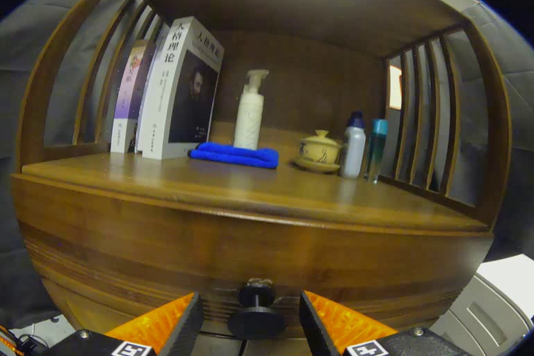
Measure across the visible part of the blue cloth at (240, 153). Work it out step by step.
Physical size ≈ 12.8 cm
Edge pixels: (195, 148), (278, 159)
Size in pixels = √((278 - 195)² + (159 - 148)²) = 84 px
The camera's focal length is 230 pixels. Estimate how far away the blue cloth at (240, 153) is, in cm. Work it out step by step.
Distance = focal length × physical size / size in pixels = 230 × 12.8 / 84 = 35.0 cm
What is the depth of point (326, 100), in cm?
43.8
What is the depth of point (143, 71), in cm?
27.6
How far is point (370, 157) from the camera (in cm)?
38.7
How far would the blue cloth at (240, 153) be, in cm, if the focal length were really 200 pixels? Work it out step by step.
Distance = focal length × physical size / size in pixels = 200 × 12.8 / 84 = 30.5 cm
